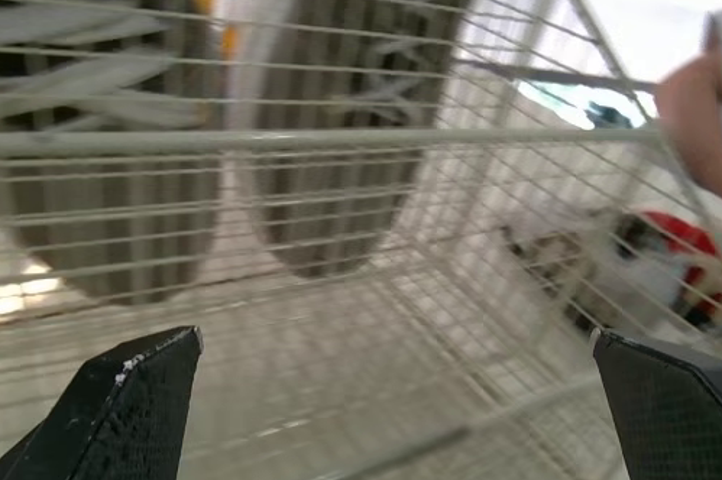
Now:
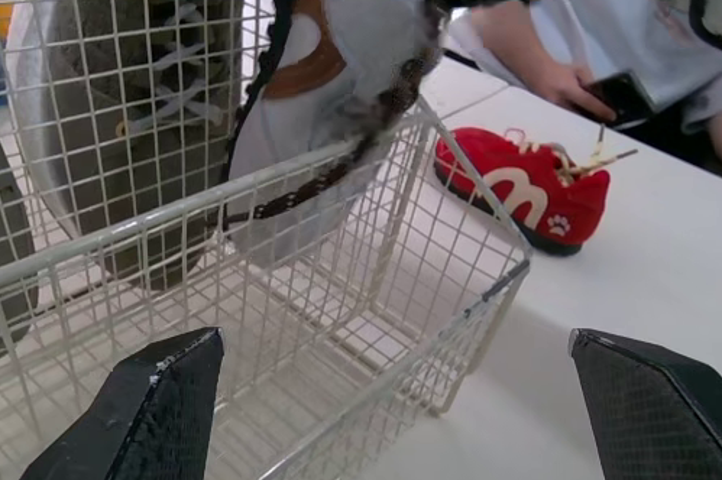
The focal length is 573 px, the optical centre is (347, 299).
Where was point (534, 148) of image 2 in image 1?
out of view
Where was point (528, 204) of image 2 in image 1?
[718, 294]
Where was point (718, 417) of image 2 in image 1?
on the gripper
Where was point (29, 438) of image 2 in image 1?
hidden
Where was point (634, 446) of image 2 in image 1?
on the gripper
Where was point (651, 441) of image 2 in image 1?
on the gripper
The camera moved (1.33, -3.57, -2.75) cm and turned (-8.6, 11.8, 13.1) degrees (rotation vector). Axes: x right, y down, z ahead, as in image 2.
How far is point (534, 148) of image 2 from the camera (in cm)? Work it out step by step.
In image 1: out of view, so can't triangulate
Estimated depth ~ 44.5 cm
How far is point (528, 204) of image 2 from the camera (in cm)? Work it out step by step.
In image 1: (718, 294)
Lens distortion: small
With the camera's turn undone = (718, 294) rotated by (8.6, -11.8, -13.1) degrees = (556, 147)
Parallax in y = 147 - 204 = -57 px
Pixels from centre = 147 - 299 = -152 px
Depth = (focal length * move down - pixels from centre * move ahead) / parallax = (573 * (-3.57) - (-152) * (-2.75)) / (-57) = (-2045.61 - 418) / (-57) = -2463.61 / (-57) = 43.2 cm
